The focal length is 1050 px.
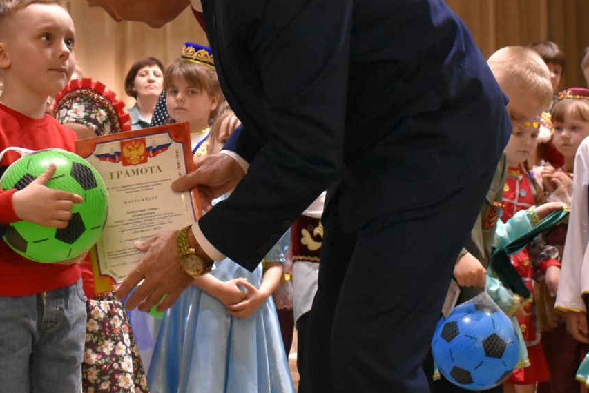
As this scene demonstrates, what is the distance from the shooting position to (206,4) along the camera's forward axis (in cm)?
167

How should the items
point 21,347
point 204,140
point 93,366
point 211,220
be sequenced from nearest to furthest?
1. point 211,220
2. point 21,347
3. point 93,366
4. point 204,140

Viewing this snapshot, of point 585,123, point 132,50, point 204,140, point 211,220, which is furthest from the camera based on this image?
point 132,50

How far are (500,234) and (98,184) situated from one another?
1636 millimetres

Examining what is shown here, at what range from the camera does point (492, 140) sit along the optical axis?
1.74 metres

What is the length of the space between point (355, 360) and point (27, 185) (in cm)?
70

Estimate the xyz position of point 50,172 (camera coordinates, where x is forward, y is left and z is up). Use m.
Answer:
(1.90, 0.45, 0.04)

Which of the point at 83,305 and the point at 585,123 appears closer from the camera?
the point at 83,305

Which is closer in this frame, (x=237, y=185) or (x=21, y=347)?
(x=237, y=185)

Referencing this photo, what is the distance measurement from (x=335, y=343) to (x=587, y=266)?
155 centimetres

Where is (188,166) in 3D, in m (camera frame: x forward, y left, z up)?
(1.98, 0.20, 0.06)

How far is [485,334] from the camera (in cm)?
272

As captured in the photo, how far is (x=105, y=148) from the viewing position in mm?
1978

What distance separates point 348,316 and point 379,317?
0.05 m

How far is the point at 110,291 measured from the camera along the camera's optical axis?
230 centimetres

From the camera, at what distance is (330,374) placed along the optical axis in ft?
6.10

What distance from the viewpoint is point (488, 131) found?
173 centimetres

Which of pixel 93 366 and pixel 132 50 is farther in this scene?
pixel 132 50

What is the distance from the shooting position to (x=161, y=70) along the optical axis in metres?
4.86

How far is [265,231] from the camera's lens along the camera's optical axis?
1.64 m

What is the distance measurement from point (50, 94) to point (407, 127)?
0.92m

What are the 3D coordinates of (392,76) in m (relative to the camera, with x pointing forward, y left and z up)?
(1.68, -0.16, 0.19)

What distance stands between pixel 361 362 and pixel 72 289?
2.67 ft
